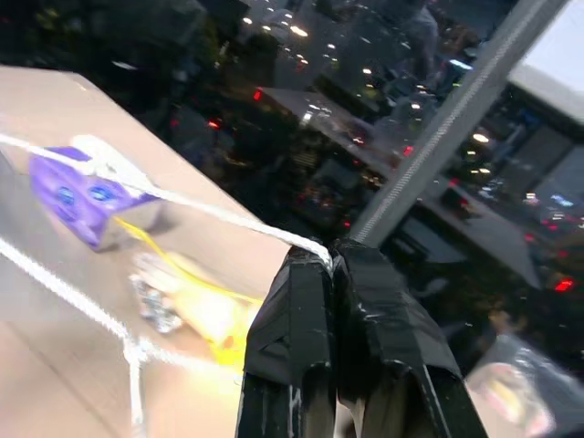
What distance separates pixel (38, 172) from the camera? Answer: 0.392 metres.
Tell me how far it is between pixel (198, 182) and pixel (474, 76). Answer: 0.591 metres.
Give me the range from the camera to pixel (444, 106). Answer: 0.764 metres.
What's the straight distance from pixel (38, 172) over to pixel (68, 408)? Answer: 0.251 metres.
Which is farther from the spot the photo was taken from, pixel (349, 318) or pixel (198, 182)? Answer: Pixel (198, 182).
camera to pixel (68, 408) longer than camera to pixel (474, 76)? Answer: No.
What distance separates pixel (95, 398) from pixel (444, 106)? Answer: 0.786 metres.
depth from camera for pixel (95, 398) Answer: 0.293 metres.
